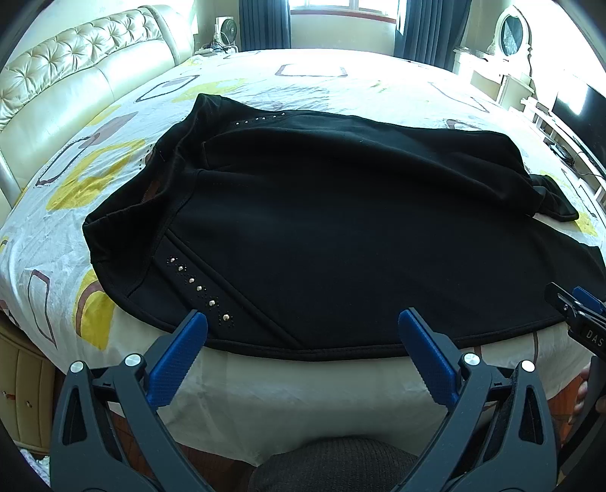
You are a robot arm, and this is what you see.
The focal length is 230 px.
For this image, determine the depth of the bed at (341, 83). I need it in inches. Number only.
19.5
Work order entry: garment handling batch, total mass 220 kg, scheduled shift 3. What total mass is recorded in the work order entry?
220 kg.
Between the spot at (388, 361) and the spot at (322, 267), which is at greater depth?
spot at (322, 267)
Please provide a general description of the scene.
The scene shows a bedroom in which a black garment with small metallic studs lies spread on a large bed with patterned bedding. Two gripper arms with blue pads extend into the foreground. A window with blue curtains, a white dresser with an oval mirror, and a dark screen are visible around the room.
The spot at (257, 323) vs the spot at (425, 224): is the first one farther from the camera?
No.
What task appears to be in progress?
Folding a black garment.
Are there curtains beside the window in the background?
Yes, curtains hang on both sides of the window.
